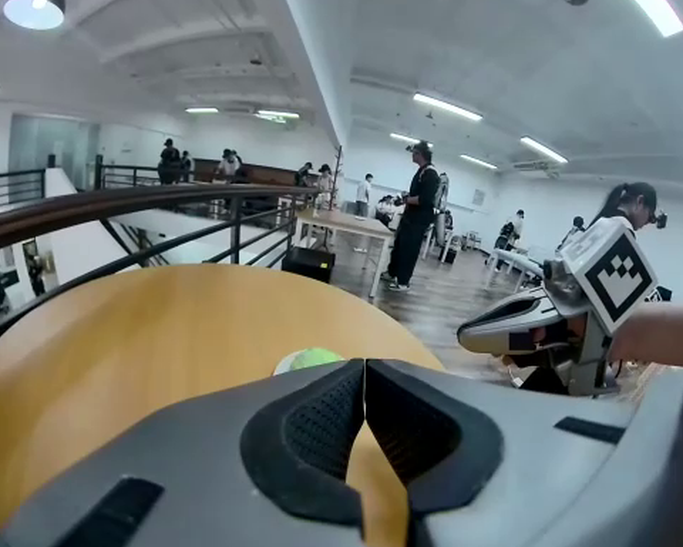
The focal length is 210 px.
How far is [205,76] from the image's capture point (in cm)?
384.0

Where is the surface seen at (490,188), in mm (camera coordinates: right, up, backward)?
(4460, 2505, -5262)

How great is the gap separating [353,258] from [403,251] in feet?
3.800

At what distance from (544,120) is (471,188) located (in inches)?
109.79

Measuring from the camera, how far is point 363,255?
3.943 metres

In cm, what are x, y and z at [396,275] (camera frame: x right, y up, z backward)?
(74.3, -3.5, -285.9)

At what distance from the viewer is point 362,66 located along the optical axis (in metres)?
3.226

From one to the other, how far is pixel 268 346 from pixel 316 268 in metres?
1.250

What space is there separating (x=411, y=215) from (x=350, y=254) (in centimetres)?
158.7

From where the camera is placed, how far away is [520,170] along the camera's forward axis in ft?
15.133

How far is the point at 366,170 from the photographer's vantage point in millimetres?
5668

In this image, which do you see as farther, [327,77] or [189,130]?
[189,130]

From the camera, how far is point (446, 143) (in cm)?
517.3

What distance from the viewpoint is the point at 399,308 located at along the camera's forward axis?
7.660 feet

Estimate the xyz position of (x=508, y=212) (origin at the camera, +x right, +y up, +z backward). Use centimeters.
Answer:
(498.8, 174.3, -516.0)

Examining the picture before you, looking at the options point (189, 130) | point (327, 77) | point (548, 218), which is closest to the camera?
point (327, 77)

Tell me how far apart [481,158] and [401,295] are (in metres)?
5.547

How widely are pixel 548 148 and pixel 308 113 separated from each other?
6393mm

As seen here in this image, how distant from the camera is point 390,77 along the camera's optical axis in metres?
3.369

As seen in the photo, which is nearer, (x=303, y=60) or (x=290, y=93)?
(x=303, y=60)

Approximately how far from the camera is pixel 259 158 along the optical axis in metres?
6.006

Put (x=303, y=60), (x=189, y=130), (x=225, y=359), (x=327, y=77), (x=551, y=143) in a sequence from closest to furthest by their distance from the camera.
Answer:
(x=225, y=359) → (x=303, y=60) → (x=327, y=77) → (x=551, y=143) → (x=189, y=130)

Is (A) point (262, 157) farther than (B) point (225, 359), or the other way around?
(A) point (262, 157)
